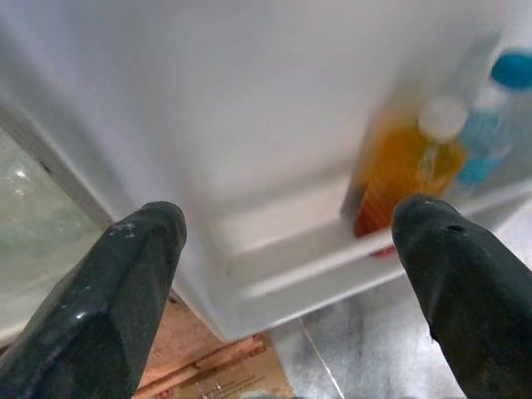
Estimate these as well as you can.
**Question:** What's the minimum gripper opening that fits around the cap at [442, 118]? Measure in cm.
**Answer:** approximately 3.2 cm

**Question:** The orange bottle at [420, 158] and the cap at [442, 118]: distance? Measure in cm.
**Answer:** approximately 3.9 cm

